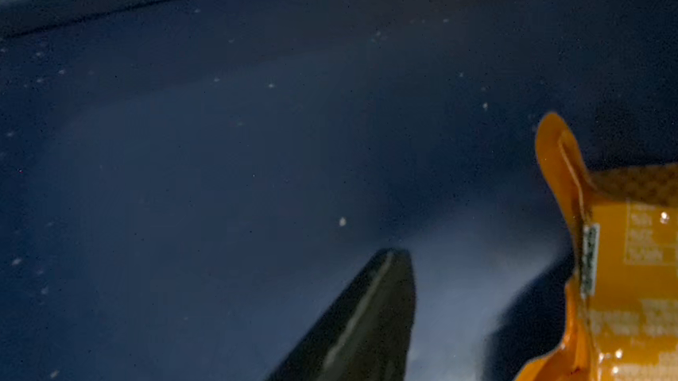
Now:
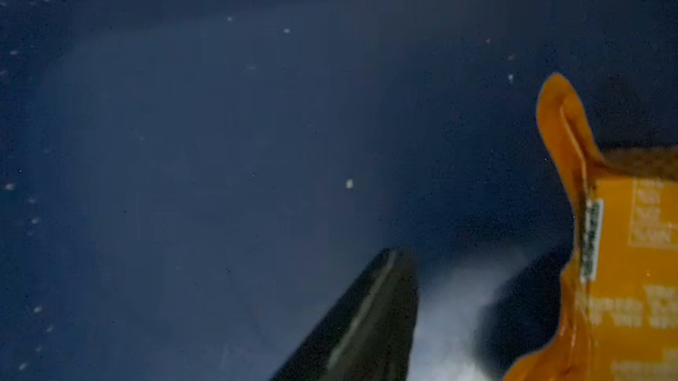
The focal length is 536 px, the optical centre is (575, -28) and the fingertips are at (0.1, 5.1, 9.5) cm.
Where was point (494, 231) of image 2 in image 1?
[488, 254]
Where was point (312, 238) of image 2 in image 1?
[311, 277]
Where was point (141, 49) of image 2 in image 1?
[133, 118]
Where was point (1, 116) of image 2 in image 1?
[3, 196]
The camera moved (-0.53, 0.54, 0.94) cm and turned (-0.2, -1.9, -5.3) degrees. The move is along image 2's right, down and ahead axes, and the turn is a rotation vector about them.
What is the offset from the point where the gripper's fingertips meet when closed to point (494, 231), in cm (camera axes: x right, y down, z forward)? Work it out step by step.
Same point in image 1: (488, 254)
Lens distortion: small, but non-square pixels can throw off triangulation
Estimated depth ≈ 11.2 cm
Right of the camera ≈ -1.7 cm
Down from the camera ≈ 5.1 cm
Offset = (right, down, depth) - fingertips = (-1.7, 5.1, 11.2) - (0.1, 5.1, 9.5) = (-1.8, 0.0, 1.7) cm
Between the fingers? maybe
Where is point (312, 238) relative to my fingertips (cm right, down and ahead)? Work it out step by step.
Same point in image 1: (311, 277)
Lens distortion: small
Without the rotation = (311, 277) rotated by (0.2, 1.9, 5.3) degrees = (307, 245)
Shift in y = 245 - 238 = 7 px, too small to triangulate
Estimated depth ≈ 10.9 cm
Right of the camera ≈ -5.4 cm
Down from the camera ≈ 5.1 cm
Offset = (right, down, depth) - fingertips = (-5.4, 5.1, 10.9) - (0.1, 5.1, 9.5) = (-5.5, 0.0, 1.4) cm
Between the fingers? no
